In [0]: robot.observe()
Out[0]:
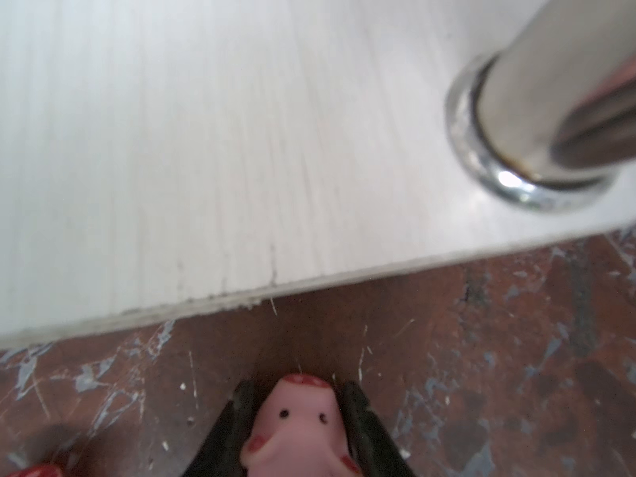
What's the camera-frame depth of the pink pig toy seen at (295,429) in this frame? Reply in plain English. Estimated at 7.5 cm.
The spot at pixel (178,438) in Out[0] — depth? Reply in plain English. The spot at pixel (178,438) in Out[0] sits about 9.1 cm away.
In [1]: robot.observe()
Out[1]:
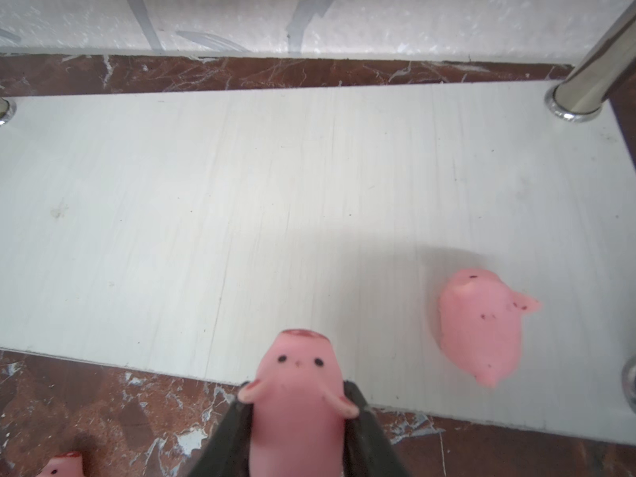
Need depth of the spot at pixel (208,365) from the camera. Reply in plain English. Looks like 14.2 cm.
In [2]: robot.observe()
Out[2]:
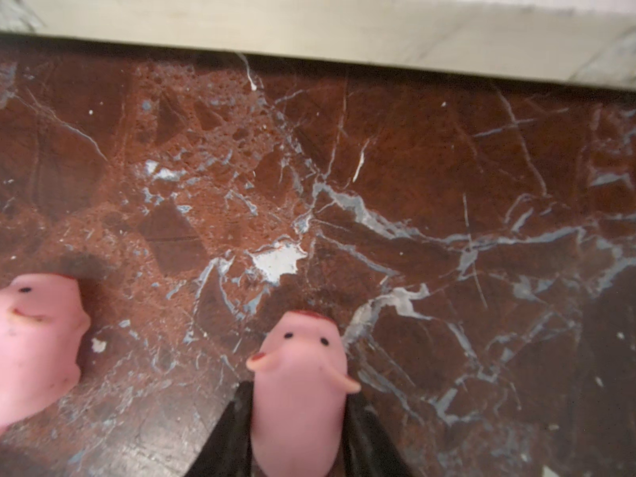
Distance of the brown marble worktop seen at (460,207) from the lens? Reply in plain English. That's 11.9 cm.
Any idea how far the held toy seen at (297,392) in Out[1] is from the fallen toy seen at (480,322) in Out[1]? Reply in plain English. I'd say 8.8 cm.
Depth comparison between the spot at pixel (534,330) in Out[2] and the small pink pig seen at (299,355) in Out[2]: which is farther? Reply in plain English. My answer is the spot at pixel (534,330) in Out[2].
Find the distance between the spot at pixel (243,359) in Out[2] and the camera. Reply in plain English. Somewhere near 10.2 cm.
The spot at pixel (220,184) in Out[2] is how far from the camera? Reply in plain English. I'd estimate 11.6 cm.
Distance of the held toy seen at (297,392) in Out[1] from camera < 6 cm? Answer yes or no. no
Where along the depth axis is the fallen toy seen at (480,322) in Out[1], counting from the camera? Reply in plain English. Its depth is about 12.2 cm.
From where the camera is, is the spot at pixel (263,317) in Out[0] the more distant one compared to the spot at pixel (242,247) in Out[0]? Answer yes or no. yes
